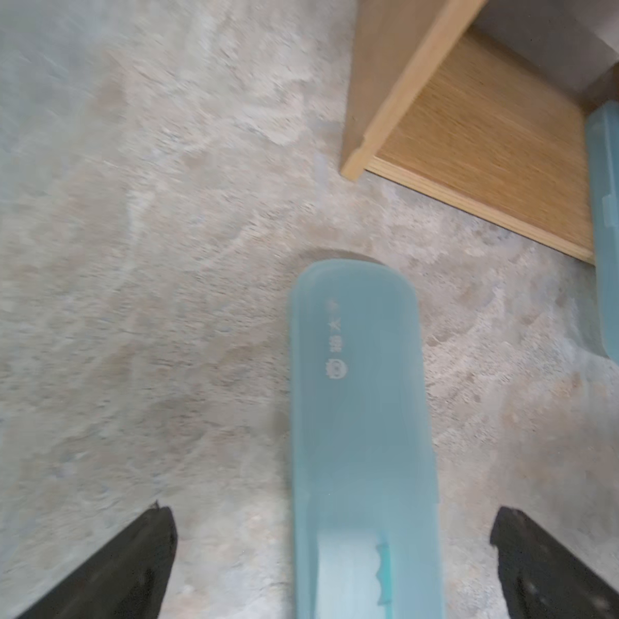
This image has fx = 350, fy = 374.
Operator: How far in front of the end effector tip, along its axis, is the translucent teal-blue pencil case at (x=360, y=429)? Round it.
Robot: 8 cm
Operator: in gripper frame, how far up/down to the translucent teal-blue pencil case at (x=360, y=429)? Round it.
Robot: down: 4 cm
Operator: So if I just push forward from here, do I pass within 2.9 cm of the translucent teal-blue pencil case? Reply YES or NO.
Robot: NO
